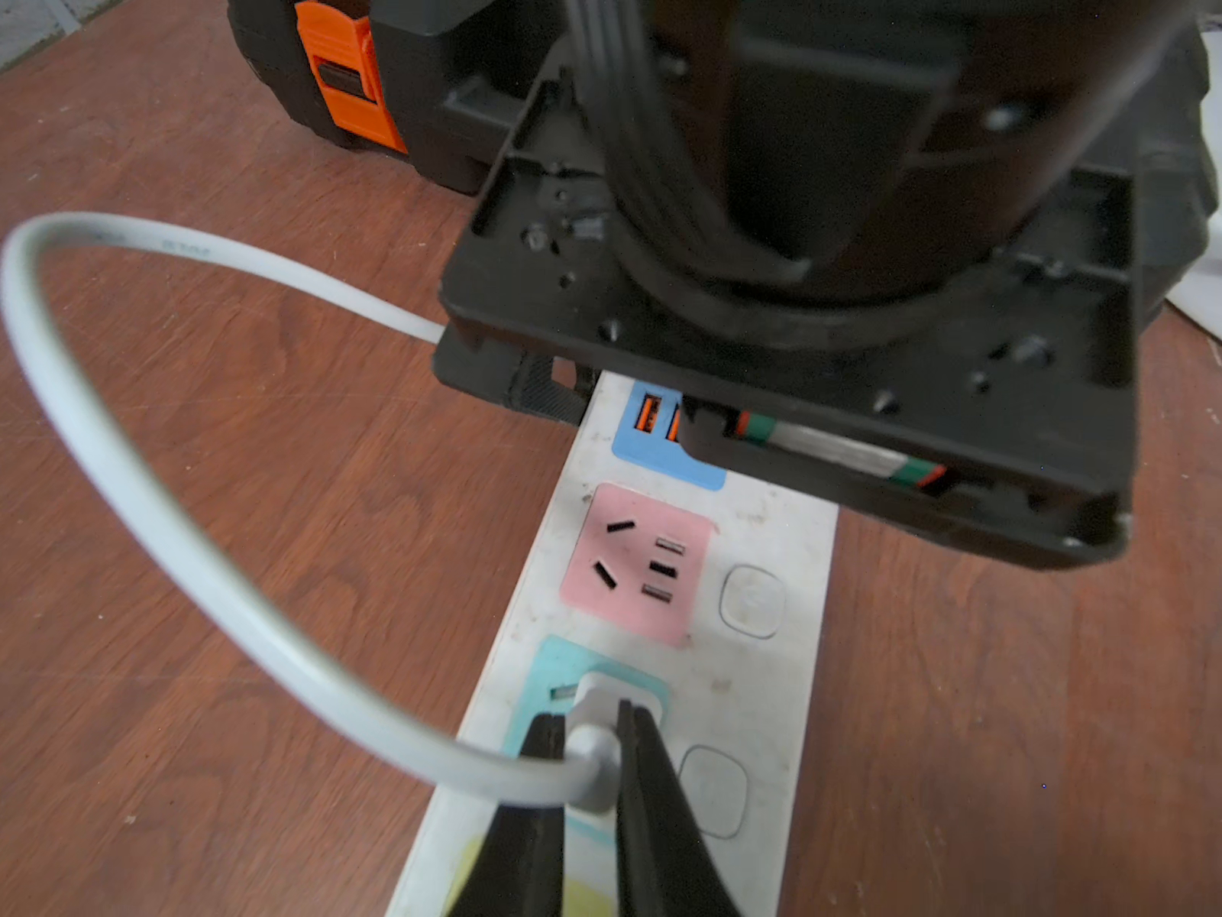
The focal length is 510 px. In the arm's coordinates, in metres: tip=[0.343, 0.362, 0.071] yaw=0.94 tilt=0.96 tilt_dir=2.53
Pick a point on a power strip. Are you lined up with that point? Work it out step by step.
Power strip: at (722, 673)
Going straight down, the gripper lands at: (602, 747)
Error right in the picture ≈ 0.028 m
Error up in the picture ≈ 0.016 m
Picture right, in the arm's axes = (cos(yaw), sin(yaw)) = (cos(0.94), sin(0.94)) = (0.590, 0.808)
Picture up, in the arm's axes = (-sin(yaw), cos(yaw)) = (-0.808, 0.590)
Move = error right × picture right + error up × picture up = 0.028 × (0.590, 0.808) + 0.016 × (-0.808, 0.590) = (0.004, 0.032) m
New position = tip + move = (0.343, 0.362) + (0.004, 0.032) = (0.347, 0.394) m
Distance to move = √(0.004² + 0.032²) = 0.032 m
Lined up (within 0.02 m)? 0.032 ≥ 0.02, so no
